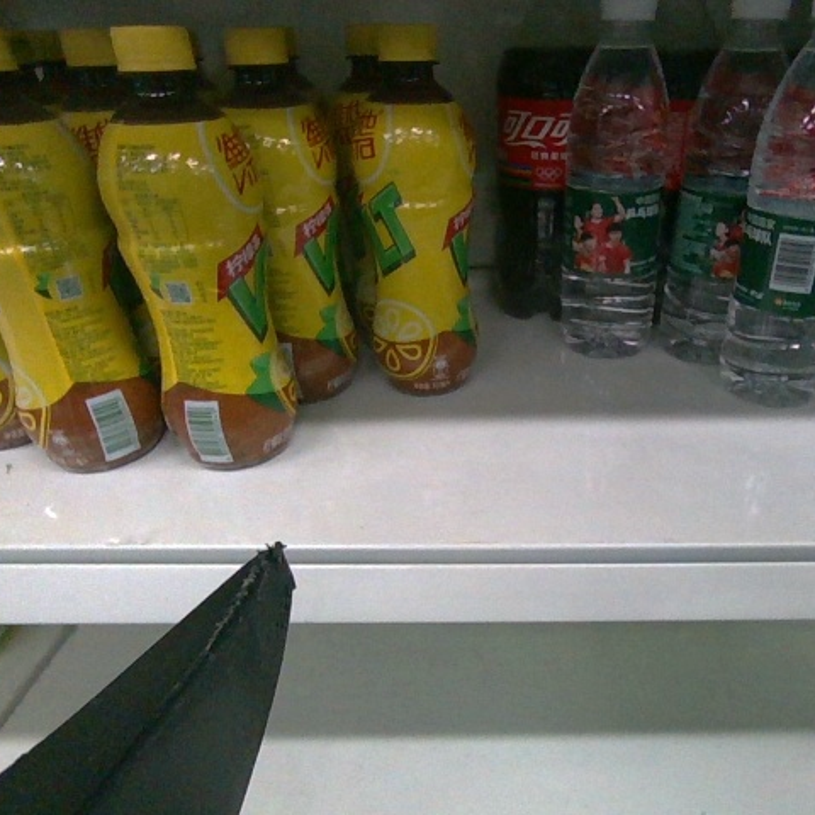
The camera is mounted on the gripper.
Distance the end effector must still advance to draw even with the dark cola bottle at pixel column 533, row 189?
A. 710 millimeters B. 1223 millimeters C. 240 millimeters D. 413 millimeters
D
